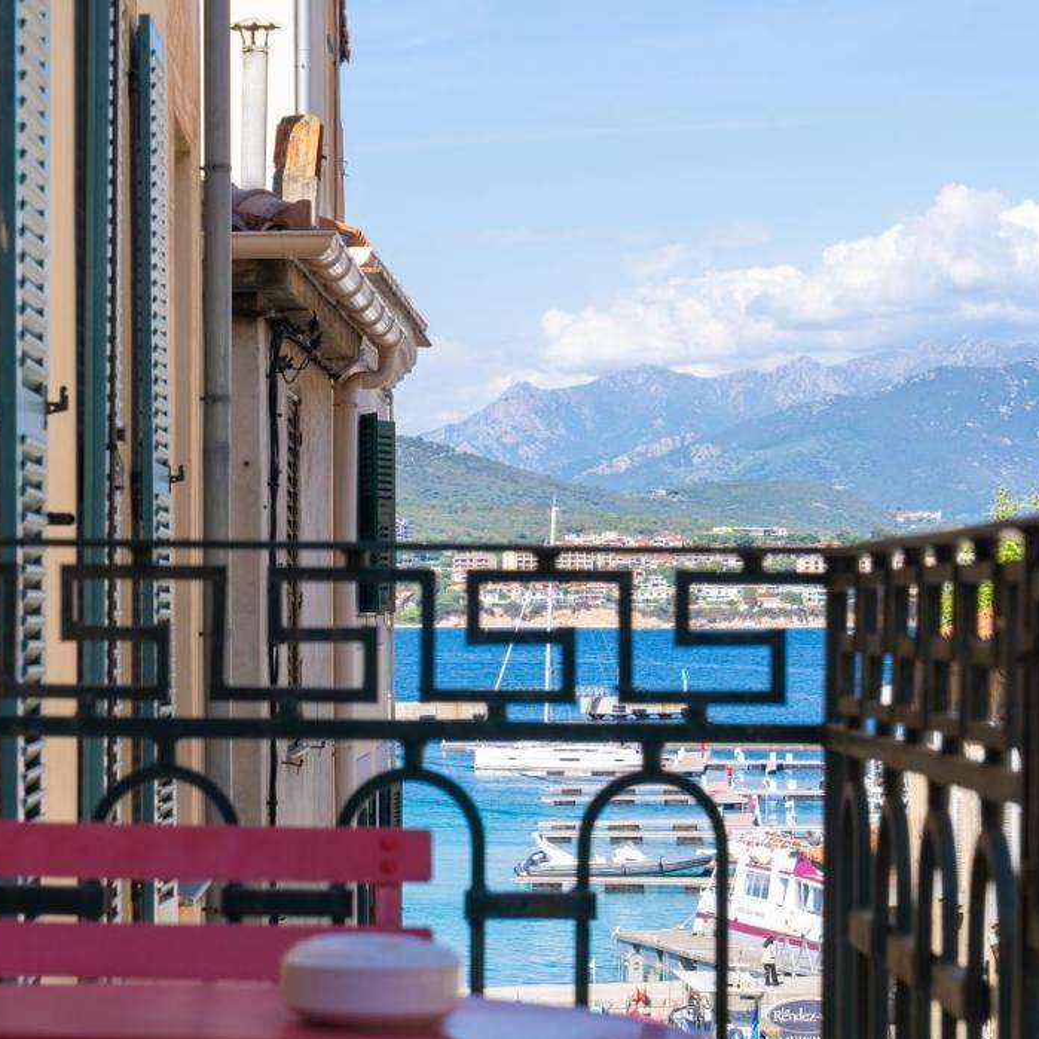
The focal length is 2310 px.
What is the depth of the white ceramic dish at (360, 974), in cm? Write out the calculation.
Edge pixels: (279, 978), (463, 981)
Real size ≈ 18.3 cm
Size in pixels = √((463 − 279)² + (981 − 978)²) = 184 px
Depth = focal length × real size / size in pixels = 2310 × 18.3 / 184 = 229.7 cm
